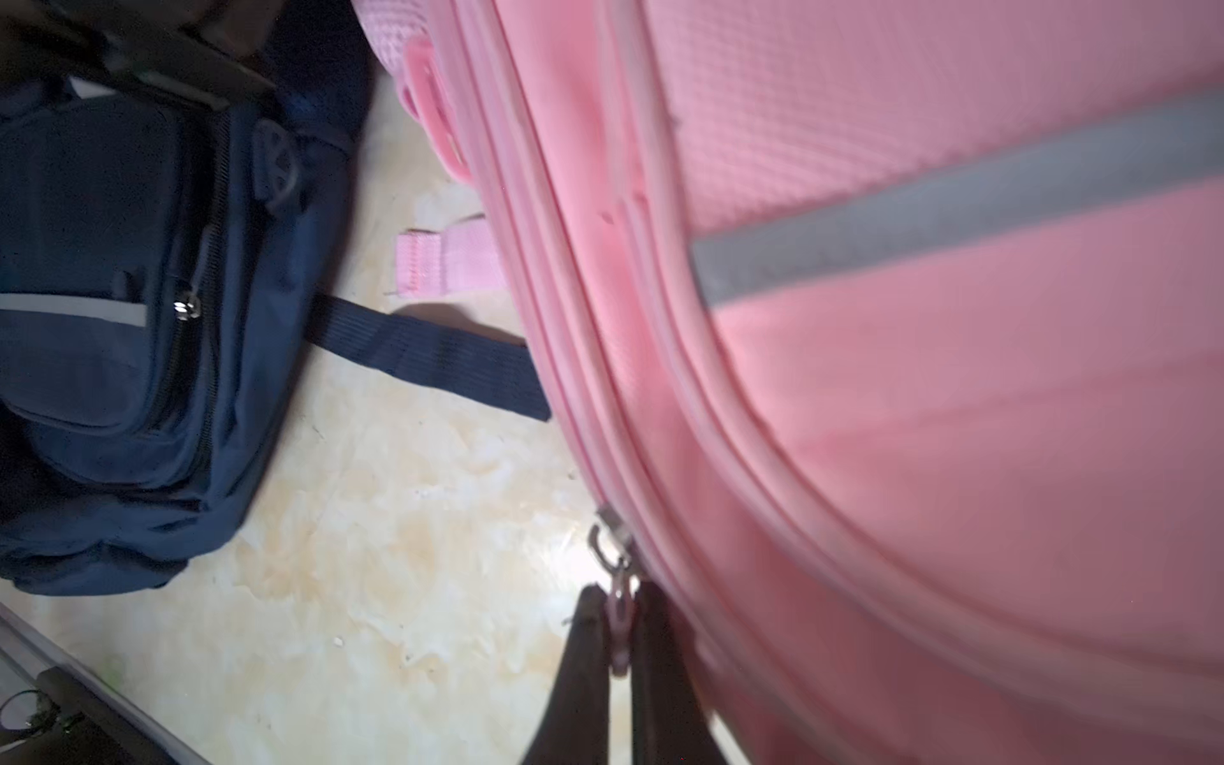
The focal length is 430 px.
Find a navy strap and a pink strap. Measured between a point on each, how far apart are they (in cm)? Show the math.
Navy strap: pixel (427, 354), depth ≈ 17.5 cm
Pink strap: pixel (448, 261), depth ≈ 18.0 cm
Difference in the image plane ≈ 3.7 cm
Depth difference = 18.0 - 17.5 = 0.5 cm
Distance = sqrt(difference in the image plane^2 + depth difference^2) = sqrt(3.7^2 + 0.5^2) = 3.7 cm
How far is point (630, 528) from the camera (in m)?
0.093
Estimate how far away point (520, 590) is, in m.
0.171
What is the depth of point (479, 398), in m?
0.172
